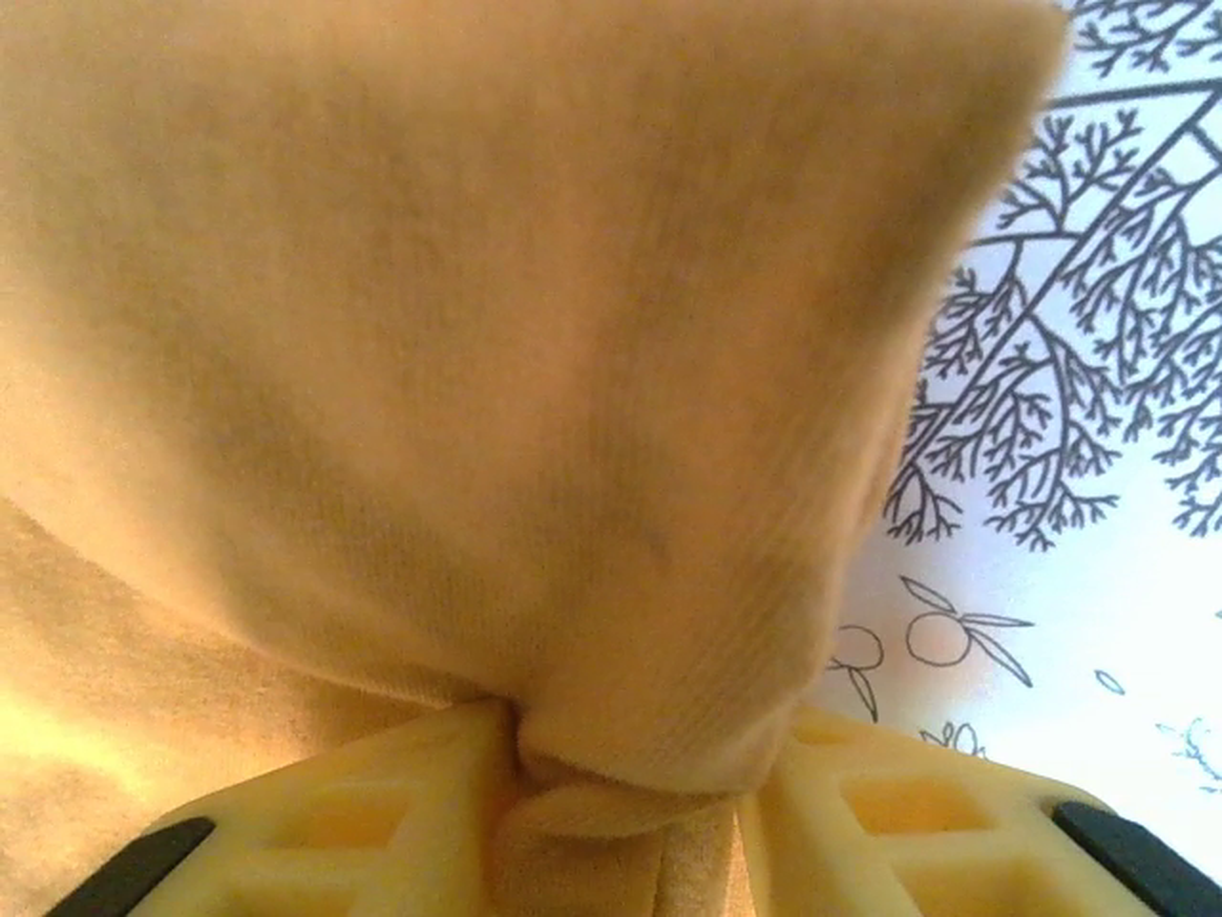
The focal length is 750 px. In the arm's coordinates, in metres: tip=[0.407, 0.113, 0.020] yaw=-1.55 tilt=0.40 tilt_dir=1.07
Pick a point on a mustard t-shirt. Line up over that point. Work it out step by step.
Mustard t-shirt: pixel (478, 383)
Where the gripper would land: (631, 731)
Offset right in the picture ≈ -0.012 m
Offset up in the picture ≈ 0.045 m
Picture right, in the arm's axes = (cos(yaw), sin(yaw)) = (cos(-1.55), sin(-1.55)) = (0.021, -1.000)
Picture up, in the arm's axes = (-sin(yaw), cos(yaw)) = (1.000, 0.021)
Move = offset right · picture right + offset up · picture up = -0.012 · (0.021, -1.000) + 0.045 · (1.000, 0.021) = (0.045, 0.013) m
New position = tip + move = (0.407, 0.113) + (0.045, 0.013) = (0.452, 0.126) m
Distance to move = √(0.045² + 0.013²) = 0.047 m
Lined up before the move (within 0.02 m)? 0.047 ≥ 0.02, so no
